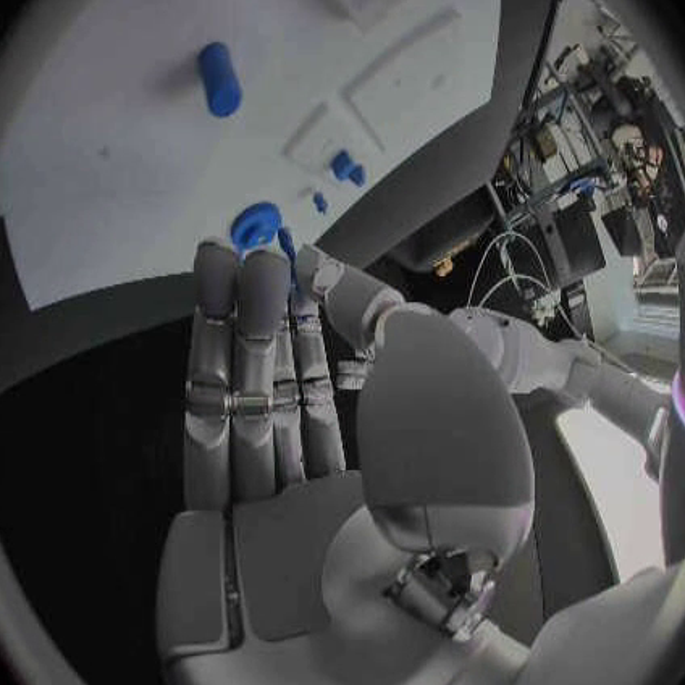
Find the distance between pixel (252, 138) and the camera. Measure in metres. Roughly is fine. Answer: 0.13 metres
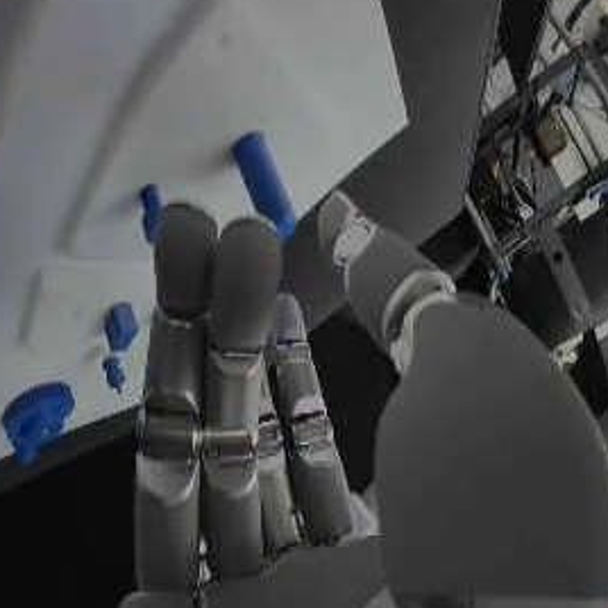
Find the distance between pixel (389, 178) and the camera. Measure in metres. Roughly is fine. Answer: 0.28 metres
